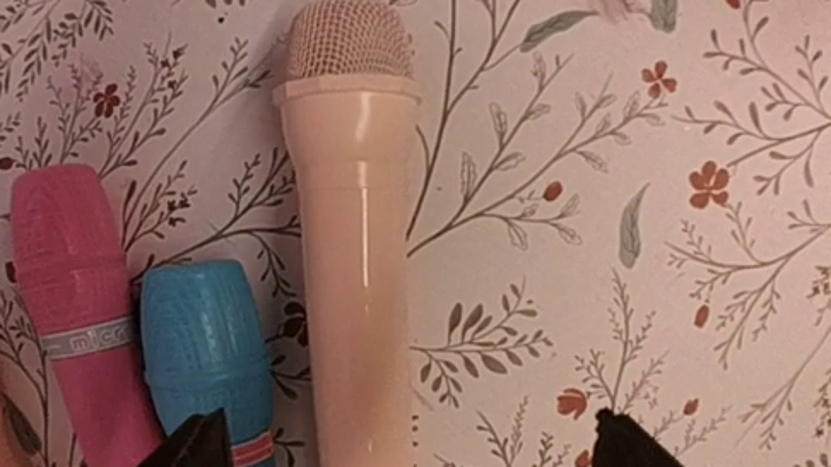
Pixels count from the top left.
**Question:** To bring the fallen pink microphone seen at (x=70, y=307) toward the blue microphone seen at (x=207, y=375), should the gripper drag it leftward in the image?
1) yes
2) no
**Answer:** 2)

**Question:** Sideways bump of the fallen pink microphone seen at (x=70, y=307) with the gripper: leading edge is right or left, camera view?
1) left
2) right
**Answer:** 1)

**Question:** Were the wrist camera rolled upside down about its lens axis, would the blue microphone seen at (x=207, y=375) show up to the right or left of the peach microphone seen at (x=353, y=298)?
1) left
2) right
**Answer:** 2)

